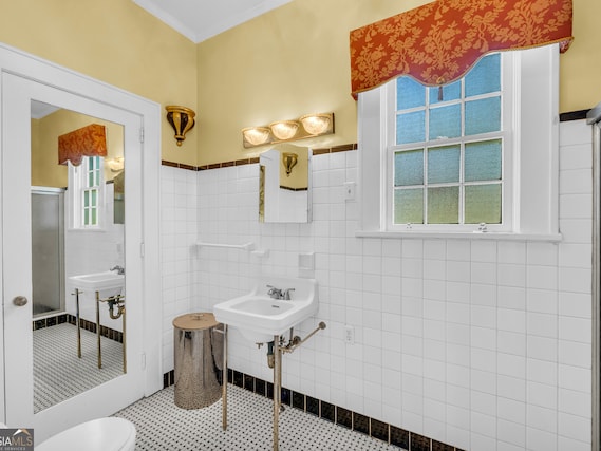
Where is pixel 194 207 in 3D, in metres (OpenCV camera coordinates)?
(-0.93, -0.16, 2.66)

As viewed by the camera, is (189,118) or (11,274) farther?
(189,118)

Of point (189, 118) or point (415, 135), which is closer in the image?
point (415, 135)

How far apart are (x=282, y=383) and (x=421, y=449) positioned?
98 centimetres

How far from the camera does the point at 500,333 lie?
1532 mm

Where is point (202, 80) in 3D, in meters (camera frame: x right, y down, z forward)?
(-0.86, -1.26, 2.63)

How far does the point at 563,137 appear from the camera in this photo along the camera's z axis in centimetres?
139

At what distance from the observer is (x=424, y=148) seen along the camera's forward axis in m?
1.81

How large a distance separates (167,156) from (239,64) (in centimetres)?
93

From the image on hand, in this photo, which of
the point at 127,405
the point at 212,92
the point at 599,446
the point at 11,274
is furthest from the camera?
the point at 212,92

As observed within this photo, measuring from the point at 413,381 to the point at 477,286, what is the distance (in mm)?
678

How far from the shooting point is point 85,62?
6.33 feet

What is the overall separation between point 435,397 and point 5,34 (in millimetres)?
3058

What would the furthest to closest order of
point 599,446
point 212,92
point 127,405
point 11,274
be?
point 212,92 → point 127,405 → point 11,274 → point 599,446

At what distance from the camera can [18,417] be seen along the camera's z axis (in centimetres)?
163

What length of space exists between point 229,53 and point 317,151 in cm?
121

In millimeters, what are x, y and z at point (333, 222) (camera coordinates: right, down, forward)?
(217, -21, 1979)

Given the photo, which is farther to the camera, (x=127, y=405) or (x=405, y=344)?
(x=127, y=405)

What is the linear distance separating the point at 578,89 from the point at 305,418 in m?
2.42

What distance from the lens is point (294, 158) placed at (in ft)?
6.78

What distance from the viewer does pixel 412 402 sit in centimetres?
176

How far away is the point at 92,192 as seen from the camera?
1.99 metres

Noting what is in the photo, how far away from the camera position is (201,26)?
99.5 inches
